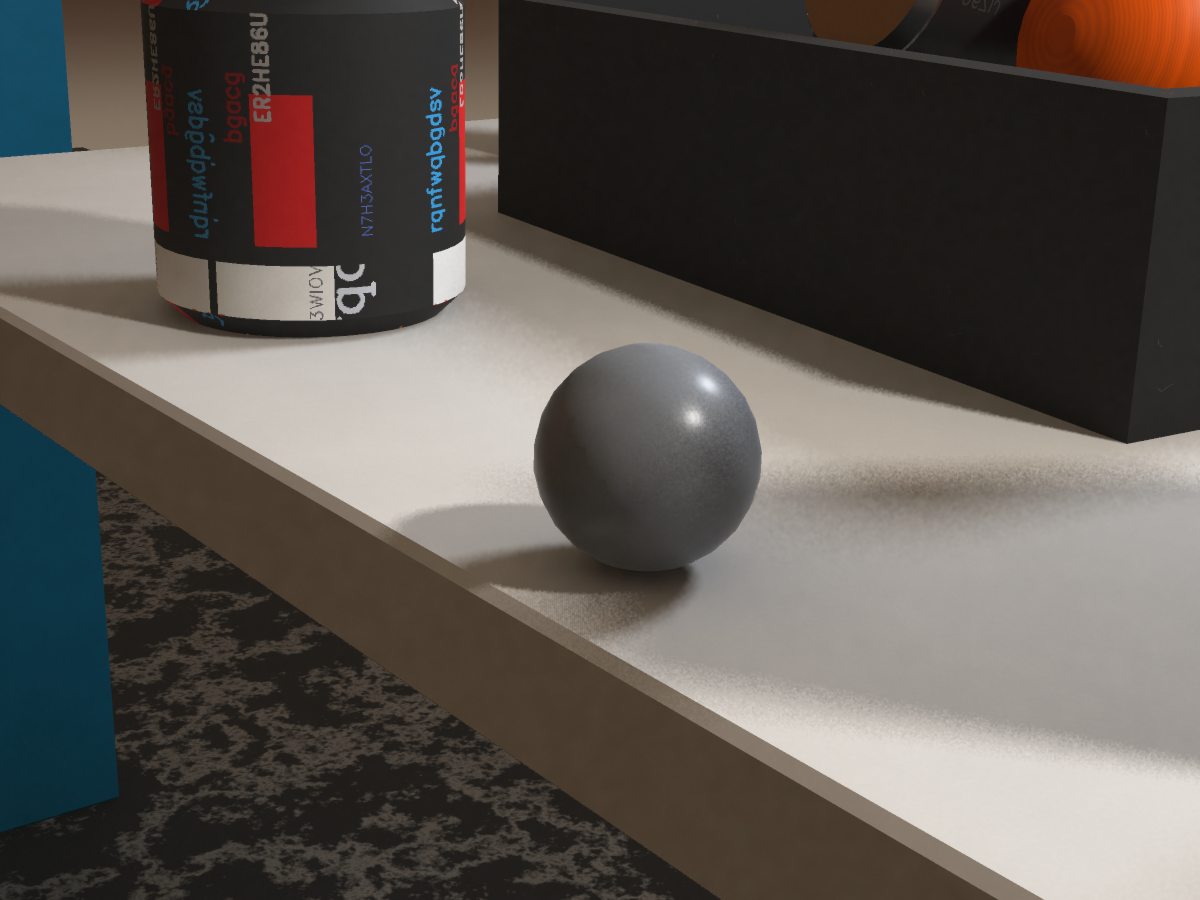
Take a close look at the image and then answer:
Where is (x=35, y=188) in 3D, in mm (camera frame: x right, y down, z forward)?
(-210, -97, 661)

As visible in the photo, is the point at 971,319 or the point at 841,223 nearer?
the point at 971,319

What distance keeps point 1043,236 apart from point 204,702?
5.489 feet

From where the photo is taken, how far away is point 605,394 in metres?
0.29

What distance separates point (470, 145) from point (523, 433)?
1.376ft

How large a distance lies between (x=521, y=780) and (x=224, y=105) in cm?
142.5

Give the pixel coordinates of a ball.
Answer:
(647, 457)

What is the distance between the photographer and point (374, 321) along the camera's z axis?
1.515 feet

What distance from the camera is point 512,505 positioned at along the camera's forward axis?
344 mm

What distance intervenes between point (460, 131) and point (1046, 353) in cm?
16.8

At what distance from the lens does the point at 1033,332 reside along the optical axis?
1.342ft

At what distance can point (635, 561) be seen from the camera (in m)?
0.30

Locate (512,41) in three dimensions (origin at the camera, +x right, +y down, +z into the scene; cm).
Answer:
(-3.0, -14.0, 60.6)

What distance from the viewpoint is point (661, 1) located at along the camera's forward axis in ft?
2.06

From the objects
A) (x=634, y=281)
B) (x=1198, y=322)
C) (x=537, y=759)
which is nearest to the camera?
(x=537, y=759)

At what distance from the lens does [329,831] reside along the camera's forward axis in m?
1.70

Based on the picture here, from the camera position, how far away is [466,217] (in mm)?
624

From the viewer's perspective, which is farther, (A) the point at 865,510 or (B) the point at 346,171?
(B) the point at 346,171
